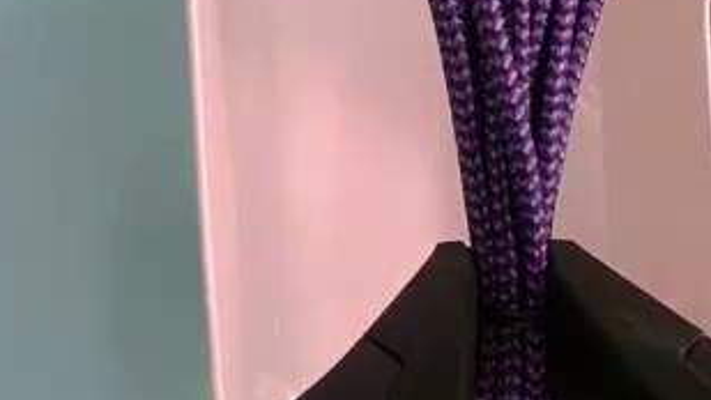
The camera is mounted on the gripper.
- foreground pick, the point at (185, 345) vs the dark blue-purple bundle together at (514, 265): The dark blue-purple bundle together at (514, 265)
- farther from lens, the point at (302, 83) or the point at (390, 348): The point at (302, 83)
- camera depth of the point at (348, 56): 0.234 meters
